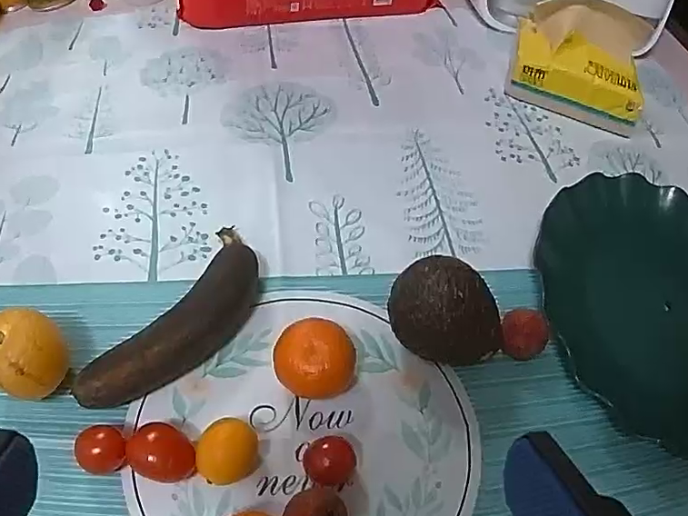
**If you numbered the blackened banana at pixel (168, 332) and the orange at pixel (23, 351) from right to left, which would get number 1: the blackened banana at pixel (168, 332) or the orange at pixel (23, 351)?**
the blackened banana

**If you cropped rows off the bottom of the photo one at a time, which of the red cherry tomato at pixel (329, 460) or the mandarin at pixel (315, 358) would disappear first?**
the red cherry tomato

**From the camera's view, can you rule out the orange at pixel (23, 351) being to the right of the blackened banana at pixel (168, 332)?**
yes

**Which direction, left or right, would a camera pan that heads toward the small red lychee-like fruit at pixel (524, 332)?**
right

**Supposing the image were spun a quarter turn twice, would the small red lychee-like fruit at pixel (524, 332) lie to the right or left of the small yellow-orange fruit at pixel (227, 451)?**
left

**Suppose the left side of the image were blacked out. Would the small yellow-orange fruit at pixel (227, 451) be hidden?**
yes

